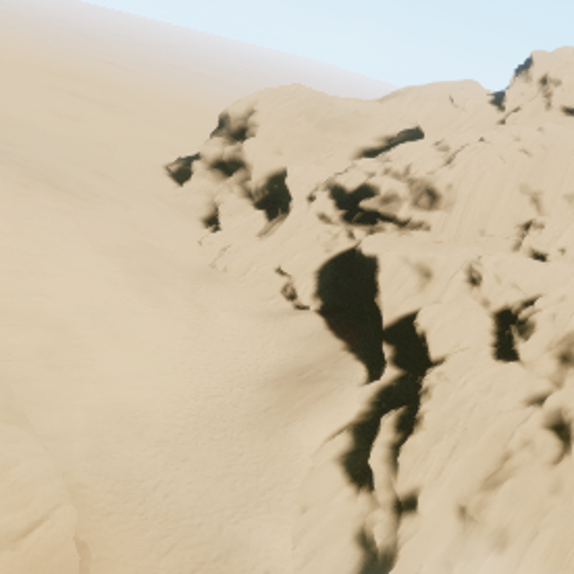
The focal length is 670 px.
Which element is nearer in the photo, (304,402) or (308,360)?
(304,402)

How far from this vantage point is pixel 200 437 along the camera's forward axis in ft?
112

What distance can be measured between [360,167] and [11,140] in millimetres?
44253

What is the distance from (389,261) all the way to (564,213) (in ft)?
48.8

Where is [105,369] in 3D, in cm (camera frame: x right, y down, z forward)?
(-938, 400, 3522)

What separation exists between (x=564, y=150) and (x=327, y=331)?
73.2 ft

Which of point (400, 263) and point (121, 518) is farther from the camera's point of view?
point (400, 263)

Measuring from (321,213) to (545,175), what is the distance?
1925 cm

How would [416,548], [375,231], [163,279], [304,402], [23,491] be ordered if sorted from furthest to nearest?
[375,231], [163,279], [304,402], [416,548], [23,491]

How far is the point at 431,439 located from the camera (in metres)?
30.4

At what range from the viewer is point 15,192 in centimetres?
4854

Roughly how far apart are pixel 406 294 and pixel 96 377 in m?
20.4

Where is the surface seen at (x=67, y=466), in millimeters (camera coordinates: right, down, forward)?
(-9147, 7273, 29025)

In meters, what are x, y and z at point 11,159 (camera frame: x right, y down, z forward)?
(-26.06, -12.36, 61.87)

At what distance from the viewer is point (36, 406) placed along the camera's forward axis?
3051cm

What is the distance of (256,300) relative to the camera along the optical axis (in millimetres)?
52147

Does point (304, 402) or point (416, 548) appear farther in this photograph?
point (304, 402)

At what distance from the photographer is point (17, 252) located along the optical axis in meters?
39.7

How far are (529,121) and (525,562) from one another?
1706 inches

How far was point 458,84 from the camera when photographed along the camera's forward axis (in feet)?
251

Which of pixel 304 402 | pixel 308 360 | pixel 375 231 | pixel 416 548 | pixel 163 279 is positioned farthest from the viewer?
pixel 375 231

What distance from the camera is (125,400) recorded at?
113 ft

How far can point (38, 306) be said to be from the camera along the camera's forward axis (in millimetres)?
36267
